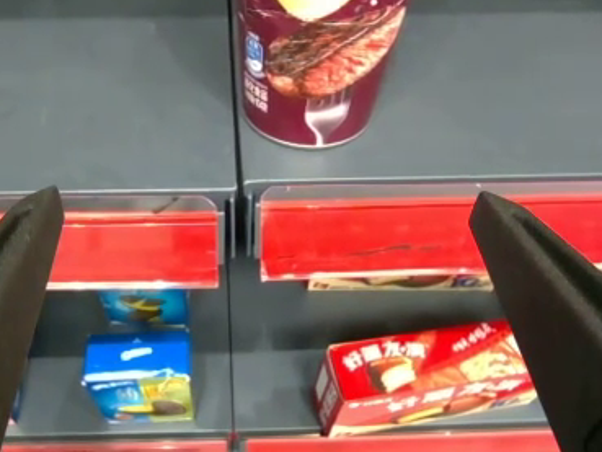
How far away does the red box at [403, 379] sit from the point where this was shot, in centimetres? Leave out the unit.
49.6
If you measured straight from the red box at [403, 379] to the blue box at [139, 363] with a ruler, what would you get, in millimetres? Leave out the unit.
246
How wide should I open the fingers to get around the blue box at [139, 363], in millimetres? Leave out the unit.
96
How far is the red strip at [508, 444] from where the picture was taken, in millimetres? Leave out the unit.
577
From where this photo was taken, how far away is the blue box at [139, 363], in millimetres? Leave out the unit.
489
